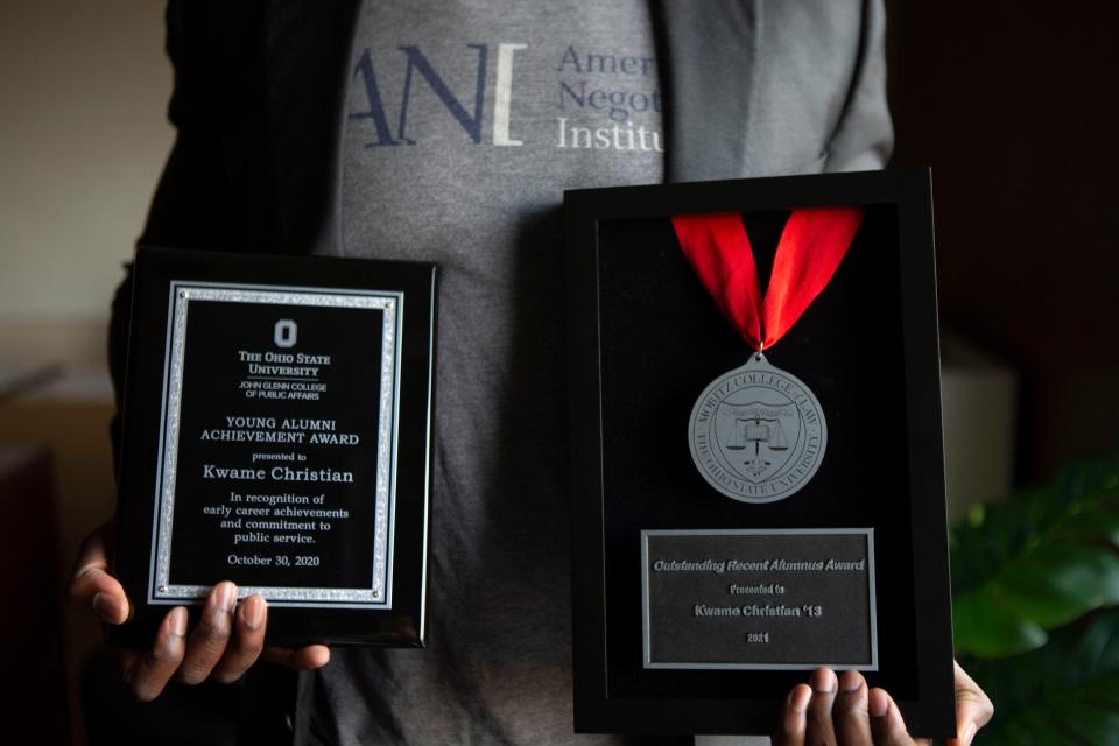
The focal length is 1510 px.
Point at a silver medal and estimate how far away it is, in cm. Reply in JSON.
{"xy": [758, 433], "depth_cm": 84.0}
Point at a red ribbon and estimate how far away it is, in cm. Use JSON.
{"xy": [789, 266], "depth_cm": 84.8}
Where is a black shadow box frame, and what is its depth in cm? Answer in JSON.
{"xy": [663, 486], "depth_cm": 85.2}
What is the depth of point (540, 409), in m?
0.924
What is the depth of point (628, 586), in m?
0.850
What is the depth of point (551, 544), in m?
0.929
